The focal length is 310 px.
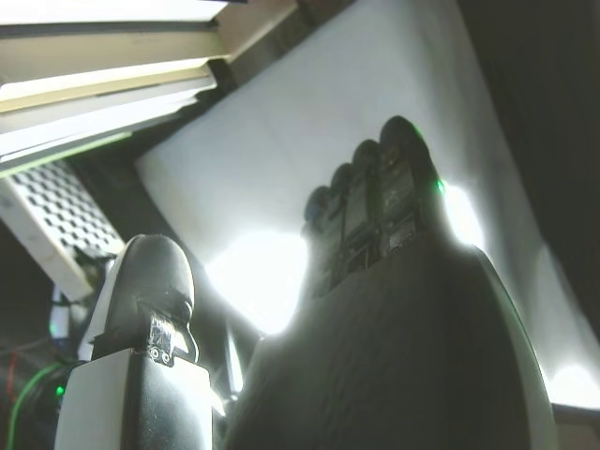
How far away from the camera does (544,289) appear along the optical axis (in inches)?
23.15

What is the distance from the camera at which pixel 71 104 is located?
17.1 centimetres

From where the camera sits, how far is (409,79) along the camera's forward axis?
0.306 m

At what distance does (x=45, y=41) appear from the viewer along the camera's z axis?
0.139 metres

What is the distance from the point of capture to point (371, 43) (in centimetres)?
29.5

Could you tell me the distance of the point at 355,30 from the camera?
293 mm

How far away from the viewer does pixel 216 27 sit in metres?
0.236

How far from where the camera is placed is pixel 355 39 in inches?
11.72

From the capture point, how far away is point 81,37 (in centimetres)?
15.3
